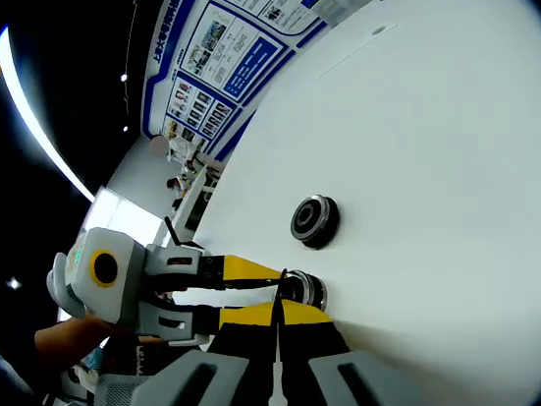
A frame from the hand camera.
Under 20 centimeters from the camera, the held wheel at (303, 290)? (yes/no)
Yes.
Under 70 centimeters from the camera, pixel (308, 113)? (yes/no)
Yes.
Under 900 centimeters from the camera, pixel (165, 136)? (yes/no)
Yes.
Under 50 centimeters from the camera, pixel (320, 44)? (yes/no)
No.
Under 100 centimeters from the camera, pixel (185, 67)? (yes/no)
No.
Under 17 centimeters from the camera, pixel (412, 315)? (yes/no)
Yes.
